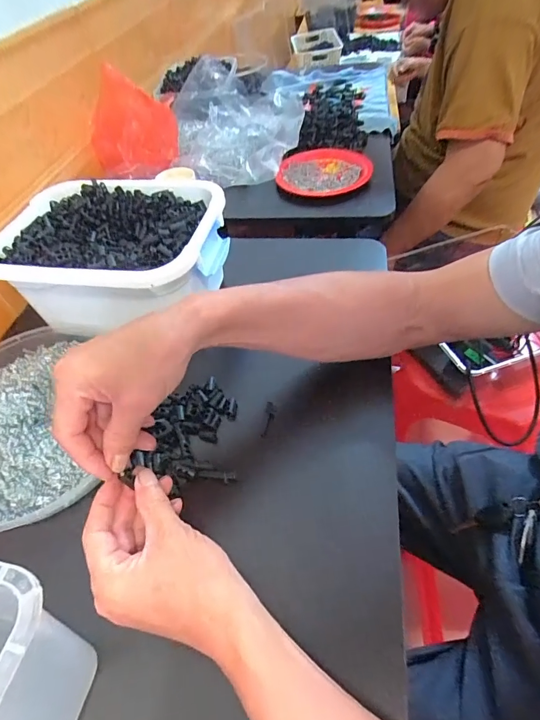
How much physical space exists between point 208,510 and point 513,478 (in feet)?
1.238

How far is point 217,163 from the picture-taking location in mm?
704

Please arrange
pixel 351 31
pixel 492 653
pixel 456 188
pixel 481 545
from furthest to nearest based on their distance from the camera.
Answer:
pixel 351 31
pixel 456 188
pixel 481 545
pixel 492 653

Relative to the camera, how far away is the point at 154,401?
271 mm

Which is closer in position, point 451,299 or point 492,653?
point 451,299

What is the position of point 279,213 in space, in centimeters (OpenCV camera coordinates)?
(1.5, -24.1, 64.4)

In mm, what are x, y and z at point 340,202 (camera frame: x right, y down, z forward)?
(118, -264, 655)

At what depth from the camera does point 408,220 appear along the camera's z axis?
759 mm

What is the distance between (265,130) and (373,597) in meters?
0.767

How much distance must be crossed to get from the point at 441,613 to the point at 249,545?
2.301ft

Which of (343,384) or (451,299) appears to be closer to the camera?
(451,299)

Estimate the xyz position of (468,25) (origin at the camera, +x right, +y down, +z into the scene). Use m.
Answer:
(0.300, -0.506, 0.593)

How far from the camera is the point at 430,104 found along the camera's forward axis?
0.716 meters

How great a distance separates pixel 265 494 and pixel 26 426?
0.818 feet

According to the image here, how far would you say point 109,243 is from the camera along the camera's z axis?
47.0 cm

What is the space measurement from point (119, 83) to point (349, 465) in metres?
0.632

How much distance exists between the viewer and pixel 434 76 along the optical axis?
0.686m

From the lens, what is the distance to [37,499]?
356mm

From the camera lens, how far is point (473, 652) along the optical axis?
40.6cm

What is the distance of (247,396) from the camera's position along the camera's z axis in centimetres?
44.0

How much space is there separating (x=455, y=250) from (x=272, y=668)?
860mm

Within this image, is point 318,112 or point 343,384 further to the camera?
point 318,112

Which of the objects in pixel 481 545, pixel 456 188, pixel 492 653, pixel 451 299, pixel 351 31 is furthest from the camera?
pixel 351 31
